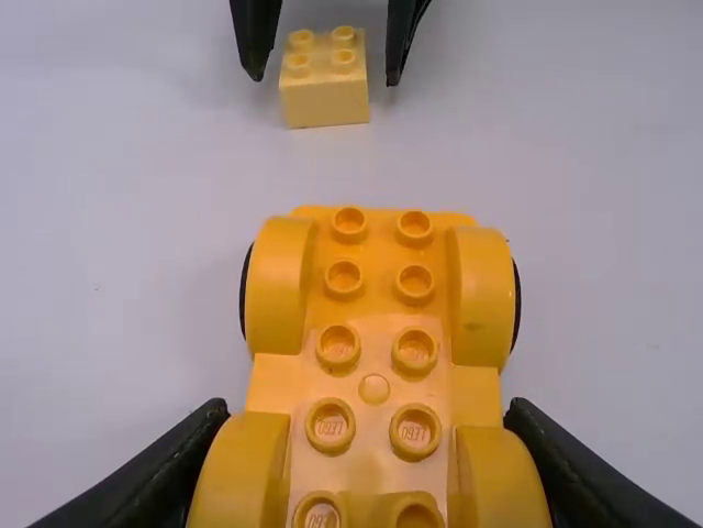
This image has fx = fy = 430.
> I need to know which of the spot at (173, 462) and the spot at (7, 267) is farther from the camera.
My answer is the spot at (7, 267).
> please estimate depth for the spot at (185, 72)
The camera is 20.0cm from the spot at (185, 72).
> What distance separates the spot at (666, 168) from the camera?
I'd say 14.6cm.
> How far away does the spot at (472, 53) sit from the point where this was shot?
19.1cm or so.
> Which one's nearer, the spot at (519, 250) or the spot at (44, 132)?
The spot at (519, 250).
> Give the 3D distance separating the spot at (185, 72) and the spot at (7, 267).
Approximately 11.4cm.
> What distance separates the spot at (173, 462) from the spot at (666, 168)?
I'd say 16.9cm.
> what's the real distance the spot at (44, 132) to the spot at (519, 250)
Roughly 20.0cm in a straight line.
